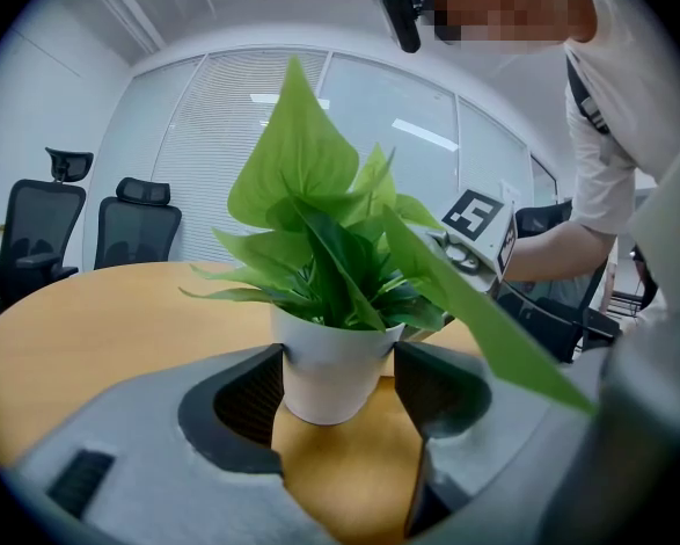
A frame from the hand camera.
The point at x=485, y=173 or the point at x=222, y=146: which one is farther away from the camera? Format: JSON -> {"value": "point at x=485, y=173"}
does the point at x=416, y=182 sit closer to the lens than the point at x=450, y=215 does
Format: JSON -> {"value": false}
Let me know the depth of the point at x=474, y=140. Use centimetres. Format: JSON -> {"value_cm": 102.5}
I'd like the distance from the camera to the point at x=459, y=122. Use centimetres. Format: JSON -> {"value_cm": 98.7}
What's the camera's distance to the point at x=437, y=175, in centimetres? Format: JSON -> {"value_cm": 103.4}
